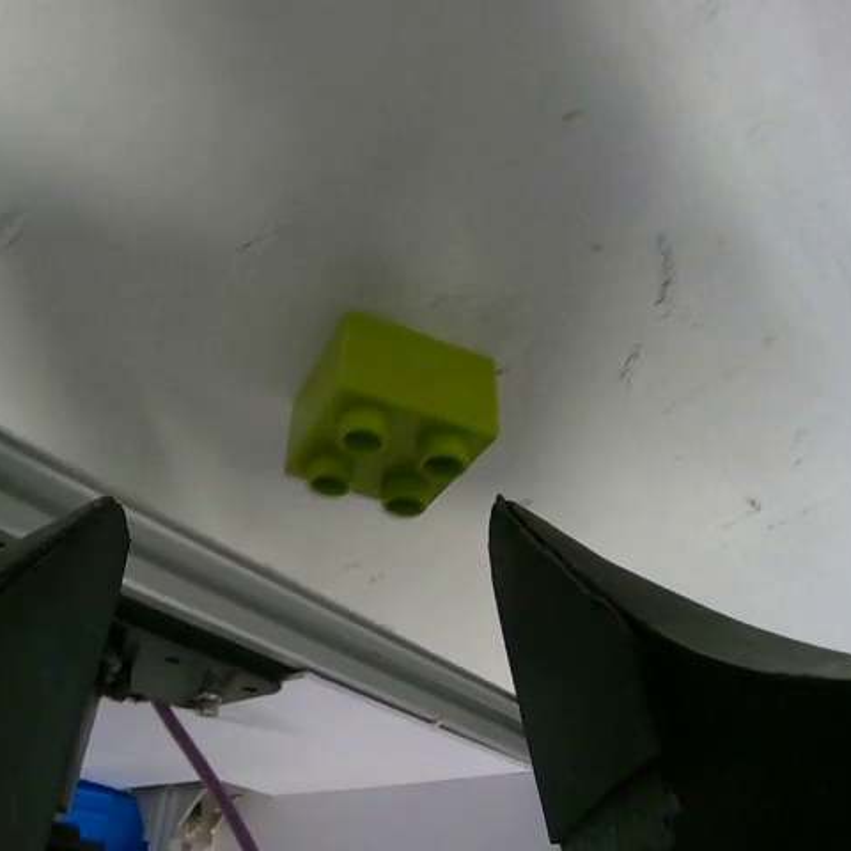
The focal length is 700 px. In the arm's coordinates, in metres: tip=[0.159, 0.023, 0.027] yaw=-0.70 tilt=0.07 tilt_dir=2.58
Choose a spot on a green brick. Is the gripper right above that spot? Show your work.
Green brick: at (396, 406)
Where the gripper would land: (315, 435)
Error right in the picture ≈ 0.016 m
Error up in the picture ≈ 0.035 m
Picture right, in the arm's axes = (cos(yaw), sin(yaw)) = (cos(-0.70), sin(-0.70)) = (0.765, -0.644)
Picture up, in the arm's axes = (-sin(yaw), cos(yaw)) = (0.644, 0.765)
Move = error right * picture right + error up * picture up = 0.016 * (0.765, -0.644) + 0.035 * (0.644, 0.765) = (0.035, 0.016) m
Goal = tip + move = (0.159, 0.023) + (0.035, 0.016) = (0.194, 0.039) m
Length of the move = sqrt(0.035^2 + 0.016^2) = 0.038 m
Lined up (within 0.02 m)? 0.038 >= 0.02, so no
